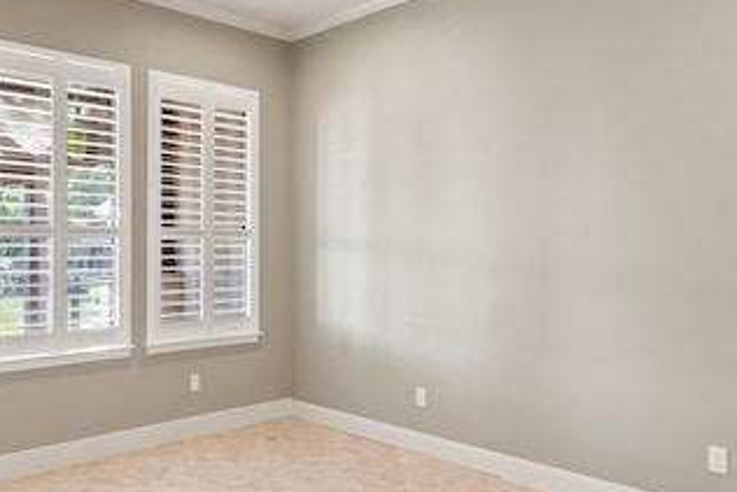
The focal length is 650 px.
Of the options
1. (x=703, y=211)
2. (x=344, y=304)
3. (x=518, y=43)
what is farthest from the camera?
(x=344, y=304)

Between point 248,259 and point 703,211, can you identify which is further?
point 248,259

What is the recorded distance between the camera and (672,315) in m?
3.43

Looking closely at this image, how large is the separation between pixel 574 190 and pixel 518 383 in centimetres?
113

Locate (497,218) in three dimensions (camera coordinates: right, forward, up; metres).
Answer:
(0.72, 4.02, 0.16)

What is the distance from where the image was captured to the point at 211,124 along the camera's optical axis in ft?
14.9

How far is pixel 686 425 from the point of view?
339 centimetres

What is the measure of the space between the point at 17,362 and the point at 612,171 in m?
3.40

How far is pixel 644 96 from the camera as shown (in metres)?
3.51

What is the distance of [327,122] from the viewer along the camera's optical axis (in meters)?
4.89

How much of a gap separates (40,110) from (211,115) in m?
1.26

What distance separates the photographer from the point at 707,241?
333 centimetres

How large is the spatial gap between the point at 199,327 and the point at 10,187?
1.62 metres

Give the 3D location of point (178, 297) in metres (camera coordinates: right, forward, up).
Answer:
(-1.33, 4.36, -0.36)

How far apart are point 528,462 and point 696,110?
6.63 feet

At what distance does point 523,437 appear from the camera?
12.8ft

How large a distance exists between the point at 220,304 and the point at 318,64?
1958 mm

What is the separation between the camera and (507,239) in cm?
398

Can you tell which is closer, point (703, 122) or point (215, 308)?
point (703, 122)

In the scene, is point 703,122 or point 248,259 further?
point 248,259

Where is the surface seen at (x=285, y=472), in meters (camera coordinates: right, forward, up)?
(-0.51, 3.84, -1.35)

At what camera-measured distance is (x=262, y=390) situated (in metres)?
4.88

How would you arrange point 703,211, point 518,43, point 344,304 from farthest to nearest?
1. point 344,304
2. point 518,43
3. point 703,211
